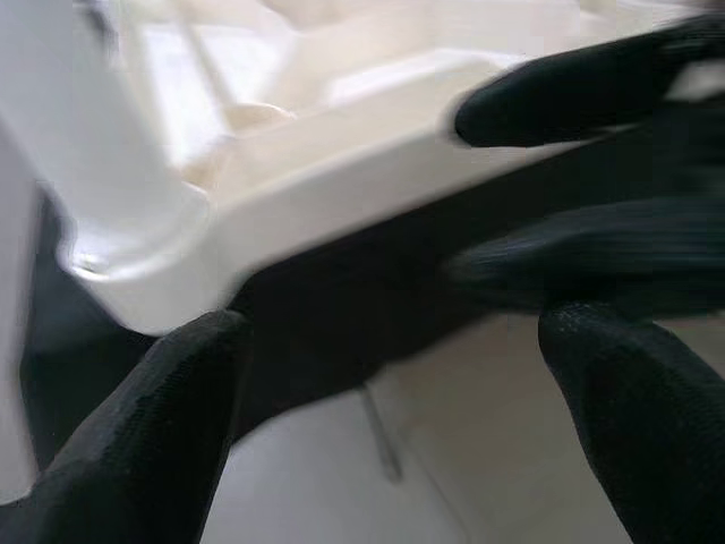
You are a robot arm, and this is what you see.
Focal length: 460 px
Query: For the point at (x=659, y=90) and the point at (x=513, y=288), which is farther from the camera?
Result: the point at (x=659, y=90)
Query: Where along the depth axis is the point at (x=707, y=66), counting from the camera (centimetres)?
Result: 13.1 cm
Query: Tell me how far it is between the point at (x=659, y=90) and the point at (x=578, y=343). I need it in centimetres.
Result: 9.6 cm
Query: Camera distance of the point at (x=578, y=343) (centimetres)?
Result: 8.4 cm
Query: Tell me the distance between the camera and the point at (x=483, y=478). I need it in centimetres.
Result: 82.2 cm
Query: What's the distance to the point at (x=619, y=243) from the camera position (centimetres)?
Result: 8.5 cm
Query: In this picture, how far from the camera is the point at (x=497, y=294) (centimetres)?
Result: 10.1 cm
